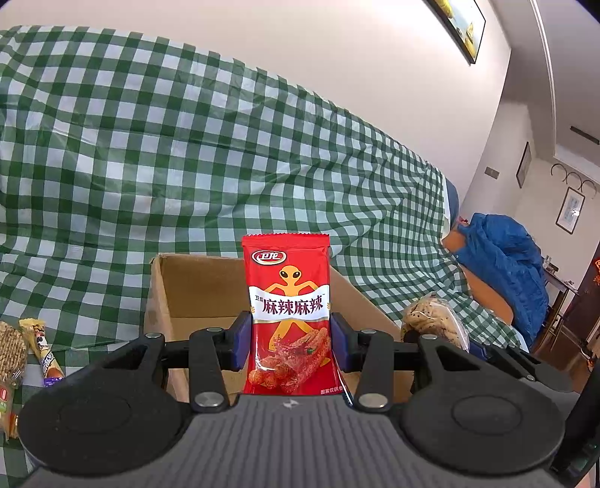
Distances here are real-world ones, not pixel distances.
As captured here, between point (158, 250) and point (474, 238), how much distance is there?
125.4 centimetres

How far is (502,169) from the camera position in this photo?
2368mm

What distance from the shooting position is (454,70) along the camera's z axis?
1063 mm

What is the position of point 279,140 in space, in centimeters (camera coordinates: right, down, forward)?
(-3.0, -25.9, 61.8)

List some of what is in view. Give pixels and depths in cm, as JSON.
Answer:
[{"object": "green checked cloth", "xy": [188, 169], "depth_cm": 51.3}, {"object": "upright red snack packet", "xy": [288, 319], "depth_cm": 15.2}]

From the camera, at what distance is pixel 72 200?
14.72 inches

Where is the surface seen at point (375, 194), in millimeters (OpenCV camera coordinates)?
(257, -175, 830)

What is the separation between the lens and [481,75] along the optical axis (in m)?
1.228

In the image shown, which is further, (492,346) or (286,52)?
(286,52)

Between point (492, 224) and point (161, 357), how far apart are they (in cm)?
133.1

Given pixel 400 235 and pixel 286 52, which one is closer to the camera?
pixel 286 52

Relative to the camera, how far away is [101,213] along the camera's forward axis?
414 millimetres

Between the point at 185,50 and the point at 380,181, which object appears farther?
the point at 380,181

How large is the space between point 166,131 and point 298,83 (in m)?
0.409

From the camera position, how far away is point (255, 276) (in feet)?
0.542

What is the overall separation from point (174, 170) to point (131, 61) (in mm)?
250

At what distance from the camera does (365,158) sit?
801mm

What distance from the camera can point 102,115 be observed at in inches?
14.86
